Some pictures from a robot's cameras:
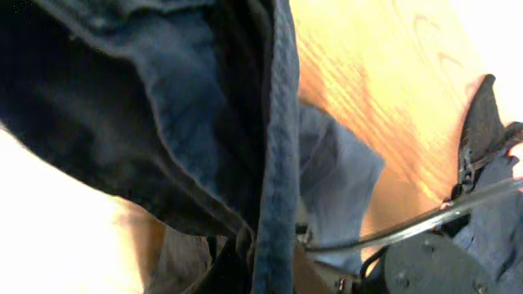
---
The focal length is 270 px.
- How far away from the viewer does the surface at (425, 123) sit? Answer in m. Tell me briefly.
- Somewhere near 0.486 m.
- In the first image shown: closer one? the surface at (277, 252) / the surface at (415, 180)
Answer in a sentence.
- It's the surface at (277, 252).
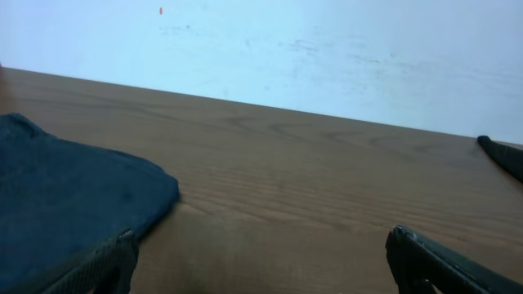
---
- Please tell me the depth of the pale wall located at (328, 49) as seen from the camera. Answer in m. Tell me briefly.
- Roughly 0.544 m.
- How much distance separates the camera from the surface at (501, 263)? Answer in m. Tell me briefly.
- Somewhere near 0.323 m.
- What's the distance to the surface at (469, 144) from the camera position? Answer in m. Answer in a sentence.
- The depth is 0.610 m.
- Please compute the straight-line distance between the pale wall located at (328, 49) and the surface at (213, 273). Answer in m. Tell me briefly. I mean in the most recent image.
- ~0.470 m
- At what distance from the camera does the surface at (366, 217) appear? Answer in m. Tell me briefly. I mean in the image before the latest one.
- Approximately 0.421 m.
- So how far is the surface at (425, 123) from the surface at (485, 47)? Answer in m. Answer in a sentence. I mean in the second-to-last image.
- It comes to 0.251 m.
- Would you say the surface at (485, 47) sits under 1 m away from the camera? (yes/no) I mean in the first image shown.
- yes
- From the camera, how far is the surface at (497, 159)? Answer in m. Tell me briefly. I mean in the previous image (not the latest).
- 0.634 m or so.
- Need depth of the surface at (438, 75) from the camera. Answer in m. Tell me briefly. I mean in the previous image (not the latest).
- 0.494 m from the camera.
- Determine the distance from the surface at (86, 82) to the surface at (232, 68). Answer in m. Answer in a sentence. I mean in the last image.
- That's roughly 0.321 m.
